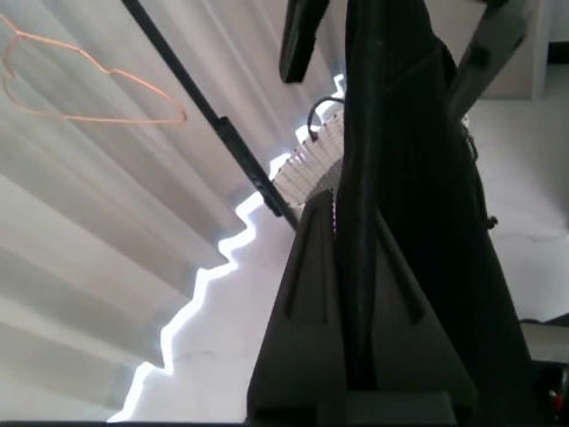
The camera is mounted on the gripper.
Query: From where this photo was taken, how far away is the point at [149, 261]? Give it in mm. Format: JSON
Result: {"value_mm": 1324}
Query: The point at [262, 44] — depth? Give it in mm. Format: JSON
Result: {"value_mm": 1528}
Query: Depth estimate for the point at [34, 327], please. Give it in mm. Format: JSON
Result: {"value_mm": 1090}
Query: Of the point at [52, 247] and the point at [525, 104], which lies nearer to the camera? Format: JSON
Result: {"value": "point at [52, 247]"}
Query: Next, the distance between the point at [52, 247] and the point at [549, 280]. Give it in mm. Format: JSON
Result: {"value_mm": 1360}
